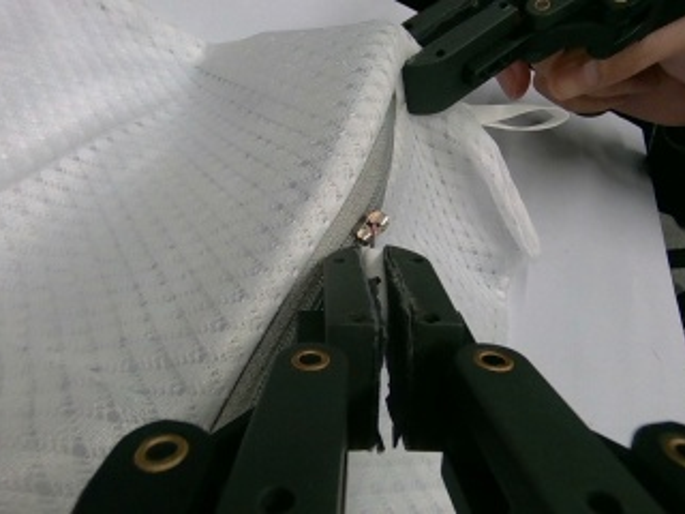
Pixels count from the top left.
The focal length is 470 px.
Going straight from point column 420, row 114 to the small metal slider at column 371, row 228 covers seven centimetres.
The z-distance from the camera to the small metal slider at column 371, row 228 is eleven centimetres.
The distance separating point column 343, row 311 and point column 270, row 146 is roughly six centimetres.
